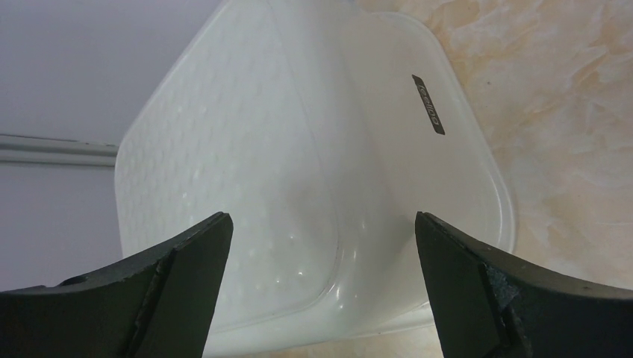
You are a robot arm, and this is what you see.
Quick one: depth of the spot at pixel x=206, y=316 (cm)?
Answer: around 11.6cm
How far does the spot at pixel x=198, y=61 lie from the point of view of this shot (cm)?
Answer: around 23.0cm
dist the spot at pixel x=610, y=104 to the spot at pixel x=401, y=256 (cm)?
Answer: around 17.1cm
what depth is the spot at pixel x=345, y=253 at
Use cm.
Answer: around 13.8cm
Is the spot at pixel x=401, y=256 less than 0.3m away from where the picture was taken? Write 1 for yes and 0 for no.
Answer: 1
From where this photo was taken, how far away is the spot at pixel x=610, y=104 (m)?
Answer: around 0.196m
